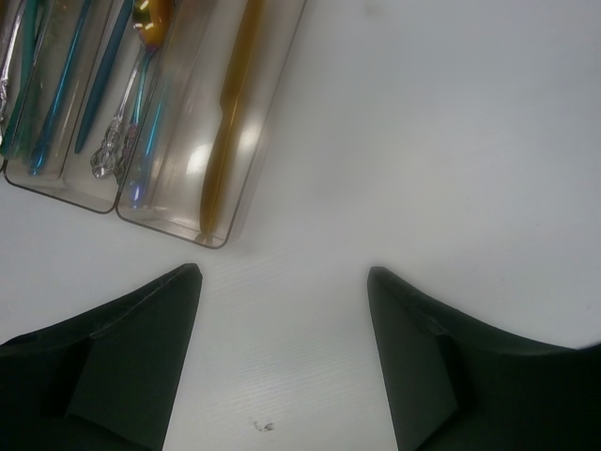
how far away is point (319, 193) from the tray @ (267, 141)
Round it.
0.06 m
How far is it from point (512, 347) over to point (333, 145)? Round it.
0.25 m
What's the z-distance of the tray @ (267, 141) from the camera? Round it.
0.30 m
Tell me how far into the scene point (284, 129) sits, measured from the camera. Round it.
0.30 m
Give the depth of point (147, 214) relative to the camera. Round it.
0.30 m
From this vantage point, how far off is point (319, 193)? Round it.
0.30 m
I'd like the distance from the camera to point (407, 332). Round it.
0.10 m
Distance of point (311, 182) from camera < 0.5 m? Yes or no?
yes
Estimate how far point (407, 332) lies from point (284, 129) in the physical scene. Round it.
0.23 m
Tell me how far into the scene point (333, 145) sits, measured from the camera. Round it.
0.30 m
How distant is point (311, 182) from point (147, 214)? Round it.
0.14 m
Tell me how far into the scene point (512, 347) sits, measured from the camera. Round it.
0.07 m
